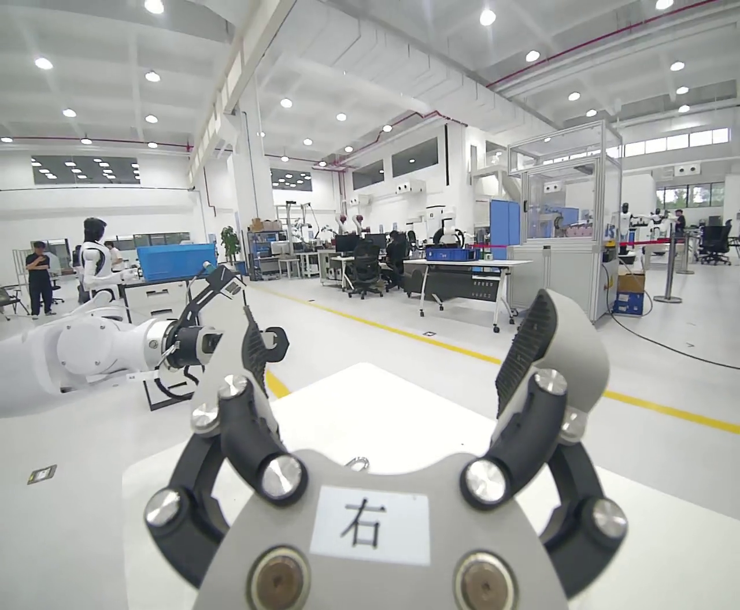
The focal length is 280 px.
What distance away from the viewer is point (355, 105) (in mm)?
5376

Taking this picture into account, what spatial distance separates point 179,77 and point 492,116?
18.468 feet

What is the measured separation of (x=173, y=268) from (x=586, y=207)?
3.868 m

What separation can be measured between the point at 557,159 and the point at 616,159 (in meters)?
0.516

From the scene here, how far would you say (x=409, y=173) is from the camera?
690.6cm

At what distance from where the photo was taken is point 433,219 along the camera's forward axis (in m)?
4.428

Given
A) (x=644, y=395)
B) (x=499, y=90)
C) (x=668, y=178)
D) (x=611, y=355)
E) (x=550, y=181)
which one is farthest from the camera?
(x=668, y=178)

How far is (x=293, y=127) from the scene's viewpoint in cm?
592.7

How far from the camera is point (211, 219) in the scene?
21.697 feet

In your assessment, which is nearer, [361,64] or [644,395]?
[644,395]

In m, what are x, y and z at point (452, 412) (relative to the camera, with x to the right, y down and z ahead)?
(0.172, 0.254, 0.582)

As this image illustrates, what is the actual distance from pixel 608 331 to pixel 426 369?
1.758 m

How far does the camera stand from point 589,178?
2524mm

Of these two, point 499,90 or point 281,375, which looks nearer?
point 281,375

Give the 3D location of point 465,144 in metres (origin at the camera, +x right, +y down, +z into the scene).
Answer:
(2.169, -3.487, 6.332)

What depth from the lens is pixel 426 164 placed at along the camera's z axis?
6.725m

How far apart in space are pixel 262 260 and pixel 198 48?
399.0 cm

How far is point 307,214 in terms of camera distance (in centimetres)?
701.8

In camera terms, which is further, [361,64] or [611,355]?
[361,64]

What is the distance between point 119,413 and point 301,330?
192.1 cm

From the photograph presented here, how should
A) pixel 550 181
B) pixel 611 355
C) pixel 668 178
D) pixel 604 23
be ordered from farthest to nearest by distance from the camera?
1. pixel 668 178
2. pixel 604 23
3. pixel 550 181
4. pixel 611 355

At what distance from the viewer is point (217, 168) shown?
653.1 centimetres

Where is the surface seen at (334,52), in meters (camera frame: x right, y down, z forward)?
(-0.519, -3.274, 3.562)
